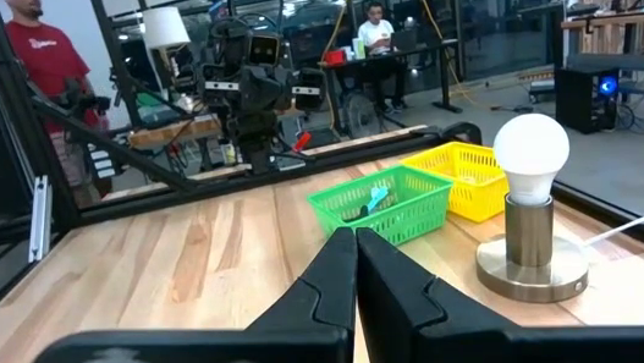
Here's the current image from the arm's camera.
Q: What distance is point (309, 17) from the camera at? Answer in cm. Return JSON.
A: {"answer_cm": 404.7}
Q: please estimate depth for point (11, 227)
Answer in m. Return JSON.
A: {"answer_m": 0.749}
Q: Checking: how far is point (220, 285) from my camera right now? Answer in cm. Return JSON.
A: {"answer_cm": 46.2}
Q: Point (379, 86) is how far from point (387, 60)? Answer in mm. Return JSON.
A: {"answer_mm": 256}
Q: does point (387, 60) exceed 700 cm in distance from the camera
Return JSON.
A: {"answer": false}
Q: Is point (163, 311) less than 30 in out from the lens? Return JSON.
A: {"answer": true}
